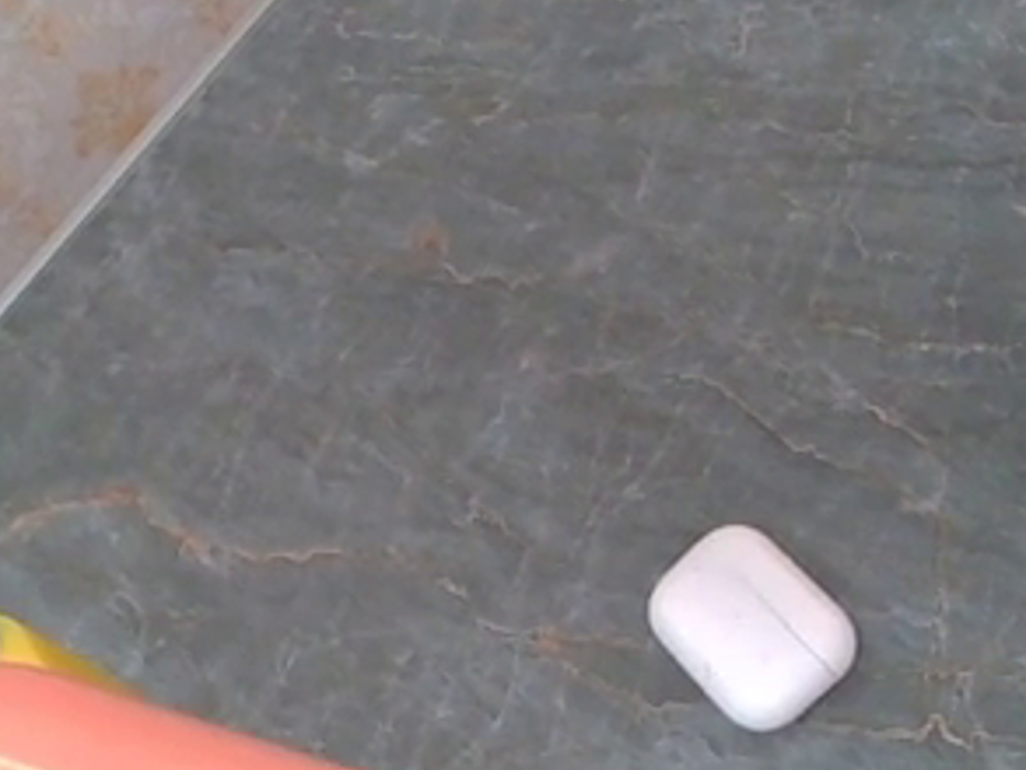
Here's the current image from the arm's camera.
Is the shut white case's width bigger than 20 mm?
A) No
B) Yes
B
